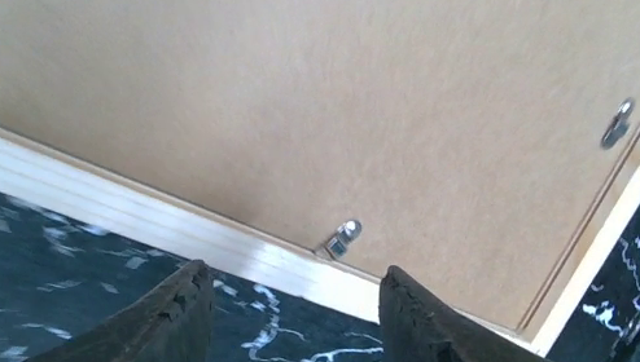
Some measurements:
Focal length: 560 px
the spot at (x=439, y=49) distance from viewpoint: 20.2 centimeters
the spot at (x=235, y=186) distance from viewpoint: 18.7 centimeters
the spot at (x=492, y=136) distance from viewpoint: 22.3 centimeters
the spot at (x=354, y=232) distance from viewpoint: 21.0 centimeters
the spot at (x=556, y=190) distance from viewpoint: 24.7 centimeters
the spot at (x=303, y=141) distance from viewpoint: 19.2 centimeters
